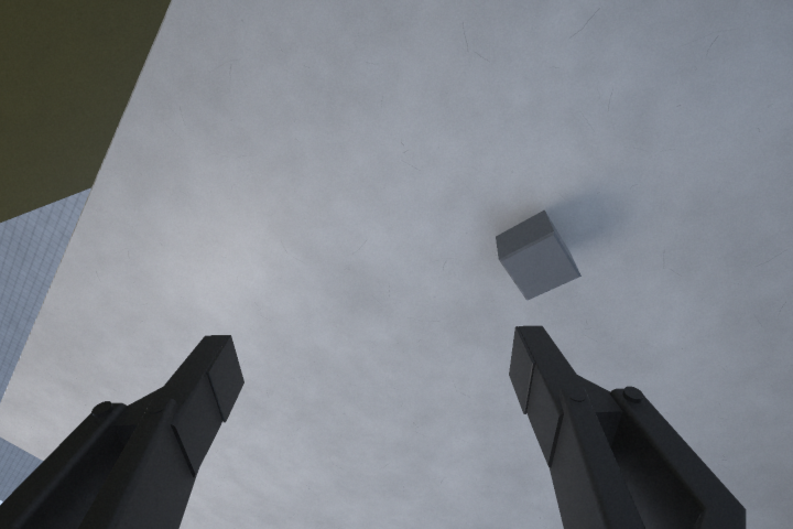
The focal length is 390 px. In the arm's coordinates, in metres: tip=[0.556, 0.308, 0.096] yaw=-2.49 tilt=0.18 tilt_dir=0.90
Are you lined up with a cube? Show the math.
Cube: pixel (535, 256)
Where the gripper would land: (416, 215)
Gap right in the picture ≈ 0.072 m
Gap up in the picture ≈ -0.008 m
Picture right, in the arm's axes = (cos(yaw), sin(yaw)) = (cos(-2.49), sin(-2.49)) = (-0.795, -0.606)
Picture up, in the arm's axes = (-sin(yaw), cos(yaw)) = (0.606, -0.795)
Move = gap right · picture right + gap up · picture up = 0.072 · (-0.795, -0.606) + (-0.008) · (0.606, -0.795) = (-0.062, -0.037) m
Target = tip + move = (0.556, 0.308) + (-0.062, -0.037) = (0.494, 0.271) m
Distance to move = √((-0.062)² + (-0.037)²) = 0.072 m
Lined up (within 0.02 m)? 0.072 ≥ 0.02, so no
